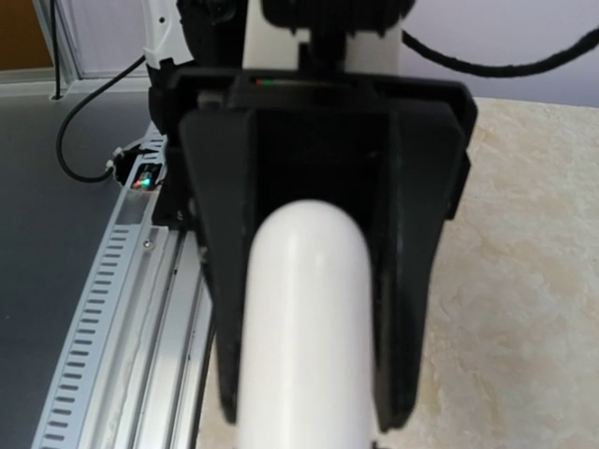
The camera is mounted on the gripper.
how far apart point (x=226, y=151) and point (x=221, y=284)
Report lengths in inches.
1.4 in
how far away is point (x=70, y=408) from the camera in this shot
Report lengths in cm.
35.3 cm
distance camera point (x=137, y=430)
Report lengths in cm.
34.5 cm
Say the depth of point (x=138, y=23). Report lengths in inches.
25.4 in
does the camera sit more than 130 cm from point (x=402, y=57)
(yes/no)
No
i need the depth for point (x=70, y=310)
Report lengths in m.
0.418 m
